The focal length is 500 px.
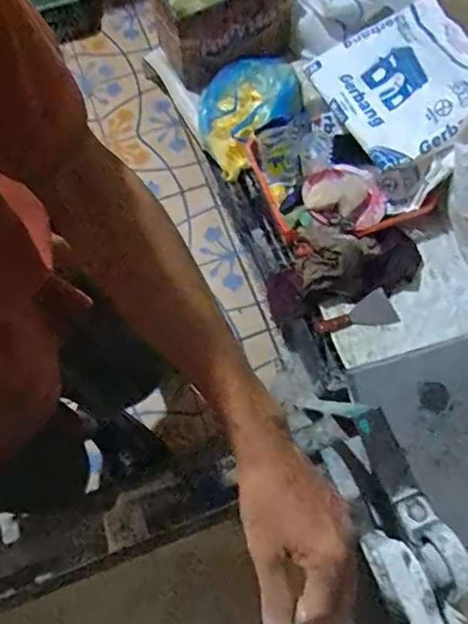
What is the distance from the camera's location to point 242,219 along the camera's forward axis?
1410 mm

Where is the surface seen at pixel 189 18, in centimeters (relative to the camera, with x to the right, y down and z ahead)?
(-11.5, -75.8, 129.5)

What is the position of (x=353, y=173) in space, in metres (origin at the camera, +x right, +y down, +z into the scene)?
(0.309, -0.358, 1.298)

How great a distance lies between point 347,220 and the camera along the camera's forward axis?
1.25 meters

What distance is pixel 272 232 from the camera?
1337mm

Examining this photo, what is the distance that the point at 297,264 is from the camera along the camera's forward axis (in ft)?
4.18

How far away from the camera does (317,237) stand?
1.24 meters

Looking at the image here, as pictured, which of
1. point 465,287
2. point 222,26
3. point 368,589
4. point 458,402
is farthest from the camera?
point 222,26

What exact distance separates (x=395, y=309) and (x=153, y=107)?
0.99 meters

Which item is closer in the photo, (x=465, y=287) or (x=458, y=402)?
(x=458, y=402)

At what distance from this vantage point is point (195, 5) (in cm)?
126.5

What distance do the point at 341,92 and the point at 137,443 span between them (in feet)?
3.41

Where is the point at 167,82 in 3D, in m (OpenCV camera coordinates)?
(-0.205, -0.706, 1.543)

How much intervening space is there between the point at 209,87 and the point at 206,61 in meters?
0.07

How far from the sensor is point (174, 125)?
5.219 feet

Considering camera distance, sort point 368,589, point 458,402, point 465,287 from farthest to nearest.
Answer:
1. point 465,287
2. point 458,402
3. point 368,589

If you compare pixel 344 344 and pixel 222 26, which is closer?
pixel 344 344

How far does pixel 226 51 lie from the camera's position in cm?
143.7

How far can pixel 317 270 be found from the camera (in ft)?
3.95

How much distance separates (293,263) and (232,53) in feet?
2.17

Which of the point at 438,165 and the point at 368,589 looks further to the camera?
the point at 438,165

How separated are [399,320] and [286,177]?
468 millimetres

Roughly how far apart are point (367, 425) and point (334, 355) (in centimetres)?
48.1
